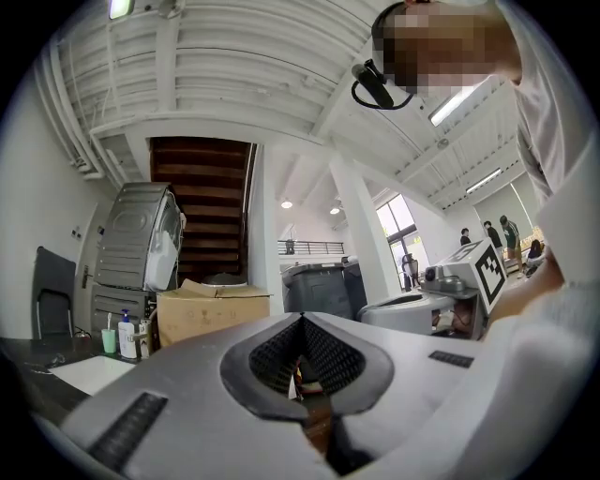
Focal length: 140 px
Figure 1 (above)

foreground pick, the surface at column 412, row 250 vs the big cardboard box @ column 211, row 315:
The big cardboard box @ column 211, row 315.
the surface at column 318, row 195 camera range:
3.35 m.
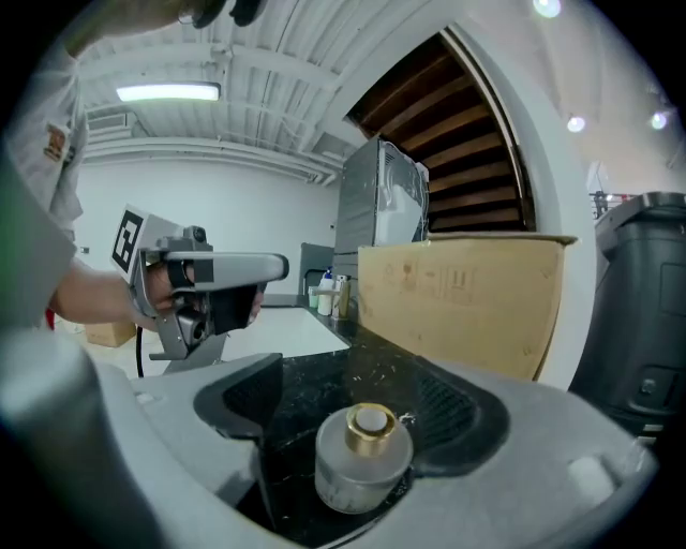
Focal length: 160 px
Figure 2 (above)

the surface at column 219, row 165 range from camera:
1.97 m.
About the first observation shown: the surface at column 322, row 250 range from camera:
4.44 m.
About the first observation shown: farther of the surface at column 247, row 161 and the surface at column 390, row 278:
The surface at column 247, row 161.
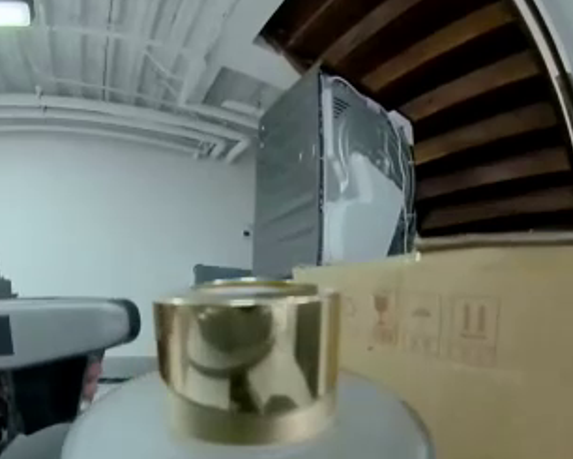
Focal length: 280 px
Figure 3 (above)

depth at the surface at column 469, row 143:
1.82 m.
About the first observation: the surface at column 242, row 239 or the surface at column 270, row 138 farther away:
The surface at column 242, row 239.
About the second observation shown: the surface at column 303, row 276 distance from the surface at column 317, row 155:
1.91 m.
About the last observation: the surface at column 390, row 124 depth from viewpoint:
1.38 m.
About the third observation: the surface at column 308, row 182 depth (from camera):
1.12 m.
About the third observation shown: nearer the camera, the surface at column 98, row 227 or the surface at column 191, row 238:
The surface at column 98, row 227.
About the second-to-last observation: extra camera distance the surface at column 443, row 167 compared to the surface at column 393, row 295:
1.10 m.
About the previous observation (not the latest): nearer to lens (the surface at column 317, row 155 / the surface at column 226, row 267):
The surface at column 226, row 267.
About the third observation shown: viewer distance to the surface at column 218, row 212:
3.11 m.
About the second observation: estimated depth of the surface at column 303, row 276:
2.58 m.
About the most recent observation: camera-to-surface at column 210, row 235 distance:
3.00 m.
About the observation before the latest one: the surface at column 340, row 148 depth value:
2.24 m.
